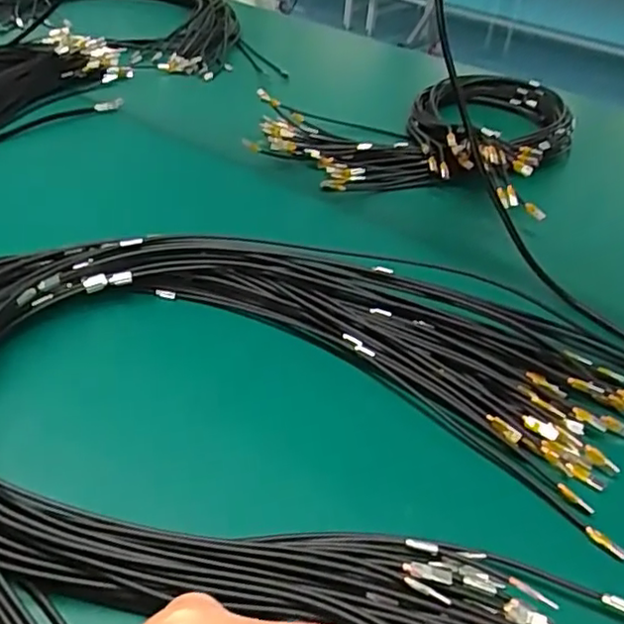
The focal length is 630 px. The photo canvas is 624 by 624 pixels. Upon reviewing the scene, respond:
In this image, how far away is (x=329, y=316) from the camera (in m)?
0.49

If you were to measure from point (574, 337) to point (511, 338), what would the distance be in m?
0.06

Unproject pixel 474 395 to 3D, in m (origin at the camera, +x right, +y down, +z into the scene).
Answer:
(0.113, 0.058, 0.439)

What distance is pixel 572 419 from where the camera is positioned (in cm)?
42.3

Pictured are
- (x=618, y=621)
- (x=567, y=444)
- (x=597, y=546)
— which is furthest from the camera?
(x=567, y=444)

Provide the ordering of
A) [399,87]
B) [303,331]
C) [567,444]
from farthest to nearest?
[399,87]
[303,331]
[567,444]

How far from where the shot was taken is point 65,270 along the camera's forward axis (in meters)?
0.48

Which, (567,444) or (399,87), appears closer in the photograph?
(567,444)

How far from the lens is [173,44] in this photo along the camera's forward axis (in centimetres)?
104.4

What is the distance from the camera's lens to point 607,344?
504mm

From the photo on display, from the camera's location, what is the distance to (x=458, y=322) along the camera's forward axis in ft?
1.58

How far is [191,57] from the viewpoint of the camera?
100.2 cm

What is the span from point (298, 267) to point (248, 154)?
0.955 feet

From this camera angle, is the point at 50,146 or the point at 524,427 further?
the point at 50,146

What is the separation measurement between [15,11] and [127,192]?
1.934ft

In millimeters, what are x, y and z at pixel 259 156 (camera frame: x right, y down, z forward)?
(-62, -183, 742)

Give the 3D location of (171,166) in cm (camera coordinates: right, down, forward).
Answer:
(-17.7, -18.3, 79.6)

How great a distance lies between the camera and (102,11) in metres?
1.21

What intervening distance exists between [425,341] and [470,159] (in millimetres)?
334

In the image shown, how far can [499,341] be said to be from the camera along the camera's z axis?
1.562 ft

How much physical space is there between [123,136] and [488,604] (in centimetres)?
68.8

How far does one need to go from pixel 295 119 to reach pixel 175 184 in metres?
0.18

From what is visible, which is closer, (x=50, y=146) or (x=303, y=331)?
(x=303, y=331)
